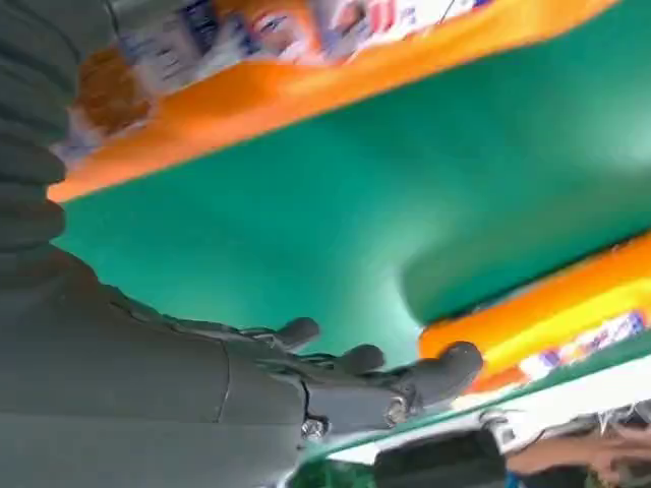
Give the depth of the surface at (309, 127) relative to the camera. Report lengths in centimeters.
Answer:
21.5
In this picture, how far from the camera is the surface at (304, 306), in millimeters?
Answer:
370
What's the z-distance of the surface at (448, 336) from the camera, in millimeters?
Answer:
371
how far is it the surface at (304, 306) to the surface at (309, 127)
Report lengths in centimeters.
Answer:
19.0
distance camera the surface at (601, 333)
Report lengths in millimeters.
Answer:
316
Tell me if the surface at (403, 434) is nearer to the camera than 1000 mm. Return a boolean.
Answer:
true
